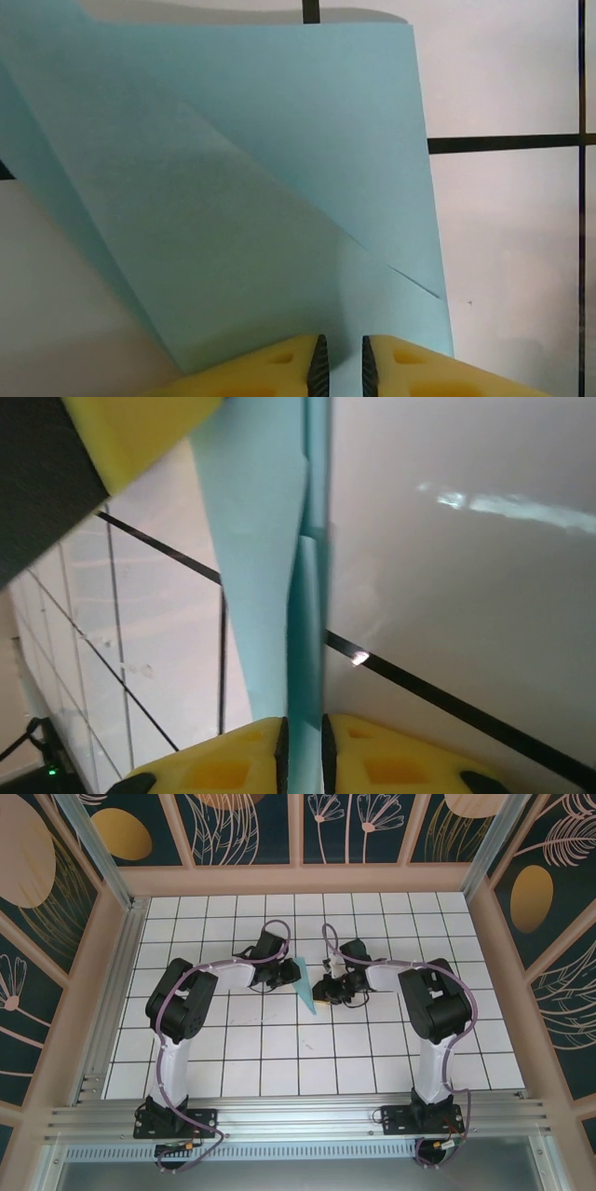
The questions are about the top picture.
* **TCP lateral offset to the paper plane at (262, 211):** Left 1.6 cm
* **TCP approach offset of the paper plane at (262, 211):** 0.8 cm
